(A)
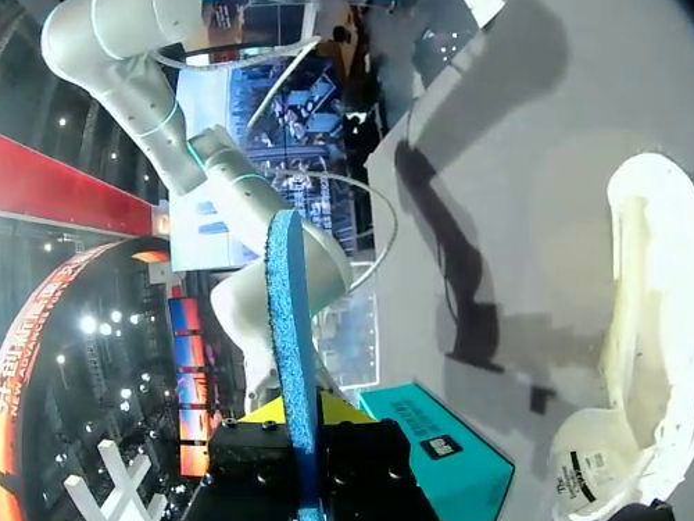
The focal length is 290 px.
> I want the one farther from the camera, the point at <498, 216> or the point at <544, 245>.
point at <498, 216>
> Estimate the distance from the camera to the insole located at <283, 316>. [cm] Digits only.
7.6
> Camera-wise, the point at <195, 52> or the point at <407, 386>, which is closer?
point at <407, 386>
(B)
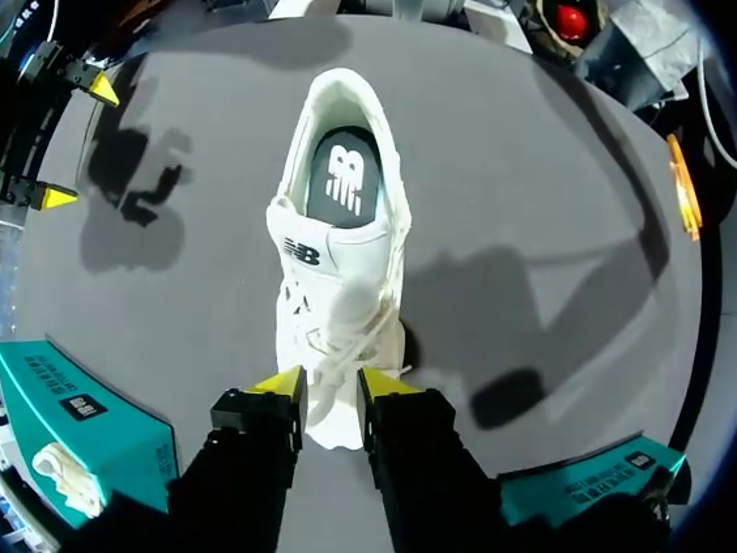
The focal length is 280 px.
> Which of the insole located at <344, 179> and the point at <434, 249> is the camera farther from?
point at <434, 249>
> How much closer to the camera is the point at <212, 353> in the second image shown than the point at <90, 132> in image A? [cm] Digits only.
357.9
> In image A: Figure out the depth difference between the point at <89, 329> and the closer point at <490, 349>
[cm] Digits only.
322.6
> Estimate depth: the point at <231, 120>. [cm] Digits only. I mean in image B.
26.6
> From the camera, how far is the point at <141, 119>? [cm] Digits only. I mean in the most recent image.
26.5
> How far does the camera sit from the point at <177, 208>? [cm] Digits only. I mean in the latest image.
25.7
